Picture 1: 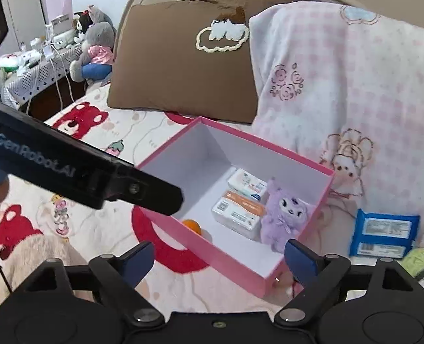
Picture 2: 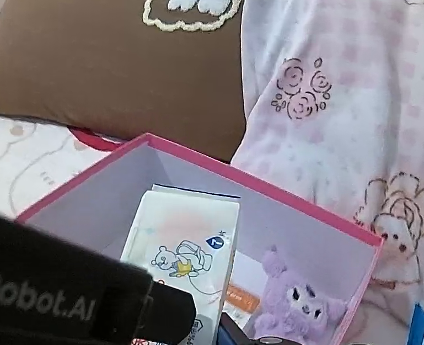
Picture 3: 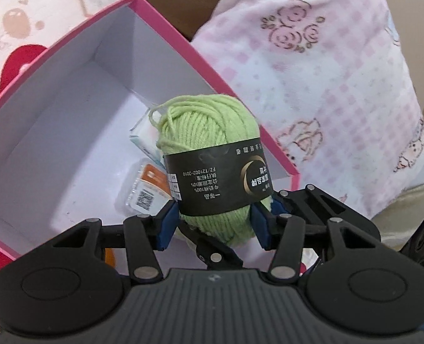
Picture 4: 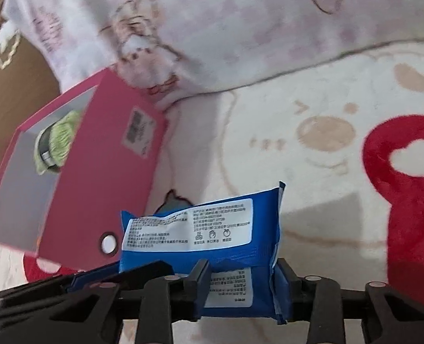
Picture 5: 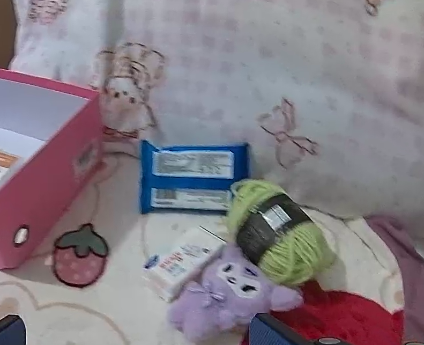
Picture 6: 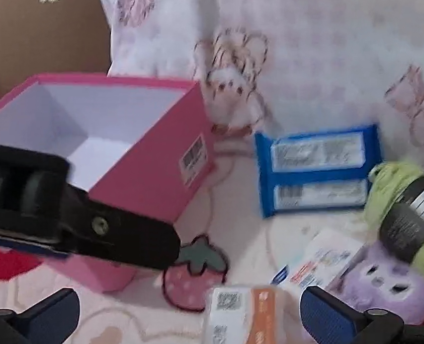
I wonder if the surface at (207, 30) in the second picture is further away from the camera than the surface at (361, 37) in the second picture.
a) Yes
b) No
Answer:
a
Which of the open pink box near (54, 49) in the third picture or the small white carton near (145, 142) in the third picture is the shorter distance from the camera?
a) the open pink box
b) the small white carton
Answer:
a
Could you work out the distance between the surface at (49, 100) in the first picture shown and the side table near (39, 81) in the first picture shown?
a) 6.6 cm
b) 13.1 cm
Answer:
b
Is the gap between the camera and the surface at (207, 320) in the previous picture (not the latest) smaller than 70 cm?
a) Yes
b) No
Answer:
a
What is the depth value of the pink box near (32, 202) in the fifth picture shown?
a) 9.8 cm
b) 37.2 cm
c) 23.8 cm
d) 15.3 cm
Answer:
b
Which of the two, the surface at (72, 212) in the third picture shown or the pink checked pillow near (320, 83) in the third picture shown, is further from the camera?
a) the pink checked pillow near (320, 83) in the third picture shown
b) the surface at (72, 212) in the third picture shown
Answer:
a
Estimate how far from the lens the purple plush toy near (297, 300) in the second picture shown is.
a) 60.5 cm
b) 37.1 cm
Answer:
b
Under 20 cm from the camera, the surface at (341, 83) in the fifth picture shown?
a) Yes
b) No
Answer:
b
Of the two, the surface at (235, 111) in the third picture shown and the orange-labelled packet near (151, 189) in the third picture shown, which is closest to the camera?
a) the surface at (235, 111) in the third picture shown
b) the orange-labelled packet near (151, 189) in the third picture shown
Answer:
a
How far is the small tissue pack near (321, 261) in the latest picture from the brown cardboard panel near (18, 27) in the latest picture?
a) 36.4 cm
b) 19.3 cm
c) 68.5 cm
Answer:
c
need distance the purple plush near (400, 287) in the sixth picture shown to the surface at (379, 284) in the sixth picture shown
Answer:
1.6 cm.
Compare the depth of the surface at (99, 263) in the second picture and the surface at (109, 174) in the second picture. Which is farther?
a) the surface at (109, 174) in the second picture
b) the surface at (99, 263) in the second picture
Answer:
a
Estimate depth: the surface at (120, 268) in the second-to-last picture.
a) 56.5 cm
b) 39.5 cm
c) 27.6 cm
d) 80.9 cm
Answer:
b
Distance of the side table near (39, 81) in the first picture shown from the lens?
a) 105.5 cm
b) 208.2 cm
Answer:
a
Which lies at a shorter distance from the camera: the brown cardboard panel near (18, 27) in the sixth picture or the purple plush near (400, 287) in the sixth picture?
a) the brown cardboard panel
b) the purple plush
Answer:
b
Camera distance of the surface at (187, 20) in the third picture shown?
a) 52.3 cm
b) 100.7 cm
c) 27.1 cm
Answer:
c
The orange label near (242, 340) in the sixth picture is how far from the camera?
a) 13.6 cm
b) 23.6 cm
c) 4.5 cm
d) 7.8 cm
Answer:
b
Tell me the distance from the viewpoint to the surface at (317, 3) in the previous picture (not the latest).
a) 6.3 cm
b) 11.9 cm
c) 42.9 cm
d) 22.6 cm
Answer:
c
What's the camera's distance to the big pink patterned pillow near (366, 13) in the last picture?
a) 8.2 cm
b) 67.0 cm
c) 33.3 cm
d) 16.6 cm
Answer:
c
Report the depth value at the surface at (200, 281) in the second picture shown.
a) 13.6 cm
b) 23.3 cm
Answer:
a
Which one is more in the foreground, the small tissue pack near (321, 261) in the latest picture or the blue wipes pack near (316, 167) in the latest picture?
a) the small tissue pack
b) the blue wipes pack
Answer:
a
